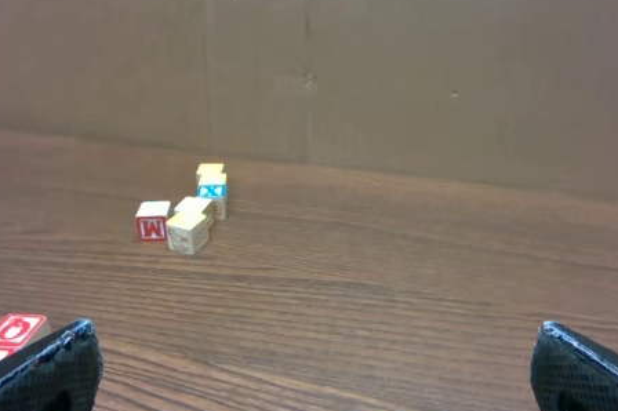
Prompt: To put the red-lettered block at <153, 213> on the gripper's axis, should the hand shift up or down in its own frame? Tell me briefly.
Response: Go down.

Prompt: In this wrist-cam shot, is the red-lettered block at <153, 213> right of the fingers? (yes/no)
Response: no

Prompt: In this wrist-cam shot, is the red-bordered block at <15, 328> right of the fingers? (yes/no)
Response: no

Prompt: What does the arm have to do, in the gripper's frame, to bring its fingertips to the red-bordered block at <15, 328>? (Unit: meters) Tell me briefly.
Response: It's 0.206 m left, 0.148 m down and 0.163 m forward.

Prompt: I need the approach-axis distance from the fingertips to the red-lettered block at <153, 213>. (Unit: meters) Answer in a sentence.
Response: The fingertips would draw even with the red-lettered block at <153, 213> after a forward move of 0.327 m.

